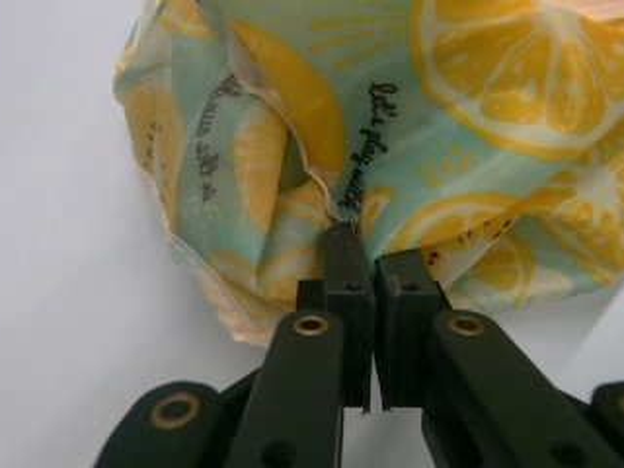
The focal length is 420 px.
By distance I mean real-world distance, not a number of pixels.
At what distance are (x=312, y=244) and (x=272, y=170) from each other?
0.019m

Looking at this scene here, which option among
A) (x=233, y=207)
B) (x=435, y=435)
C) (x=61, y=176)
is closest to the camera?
(x=435, y=435)

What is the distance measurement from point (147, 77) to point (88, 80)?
0.363ft

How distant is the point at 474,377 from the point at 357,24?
64 millimetres

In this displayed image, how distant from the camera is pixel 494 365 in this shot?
0.197 ft

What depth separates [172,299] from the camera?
5.32 inches

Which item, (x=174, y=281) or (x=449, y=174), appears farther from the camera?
(x=174, y=281)

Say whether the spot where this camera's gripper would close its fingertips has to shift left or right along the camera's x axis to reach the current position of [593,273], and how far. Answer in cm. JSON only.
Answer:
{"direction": "right", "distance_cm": 5.3}

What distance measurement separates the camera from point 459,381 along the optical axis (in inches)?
2.33

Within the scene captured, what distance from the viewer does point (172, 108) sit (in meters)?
0.097

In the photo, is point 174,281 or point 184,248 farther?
point 174,281

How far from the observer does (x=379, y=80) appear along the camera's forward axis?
3.30 inches

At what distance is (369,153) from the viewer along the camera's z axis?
0.092 m

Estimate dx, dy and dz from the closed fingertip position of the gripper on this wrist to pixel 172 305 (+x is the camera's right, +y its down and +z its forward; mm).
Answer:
(-56, 15, 21)

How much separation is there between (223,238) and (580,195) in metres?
0.077

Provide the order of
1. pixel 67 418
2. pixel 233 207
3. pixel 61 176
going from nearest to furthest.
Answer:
pixel 233 207 < pixel 67 418 < pixel 61 176

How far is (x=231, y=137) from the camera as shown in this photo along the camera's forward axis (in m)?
0.091

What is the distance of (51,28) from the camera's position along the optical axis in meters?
0.212

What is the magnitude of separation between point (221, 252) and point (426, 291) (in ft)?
0.144

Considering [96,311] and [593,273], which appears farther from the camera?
[96,311]

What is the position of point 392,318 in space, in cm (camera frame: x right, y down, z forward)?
(1.5, 1.5, 7.7)

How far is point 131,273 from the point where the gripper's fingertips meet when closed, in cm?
7.7

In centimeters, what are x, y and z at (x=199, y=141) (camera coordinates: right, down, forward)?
(-2.5, -2.0, 9.4)

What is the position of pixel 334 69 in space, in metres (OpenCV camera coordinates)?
(0.004, -0.032, 0.083)

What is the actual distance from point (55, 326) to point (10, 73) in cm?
13.6

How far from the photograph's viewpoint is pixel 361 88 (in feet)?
0.278

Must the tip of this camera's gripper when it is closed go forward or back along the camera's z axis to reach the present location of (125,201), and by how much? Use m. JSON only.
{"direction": "forward", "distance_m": 0.042}
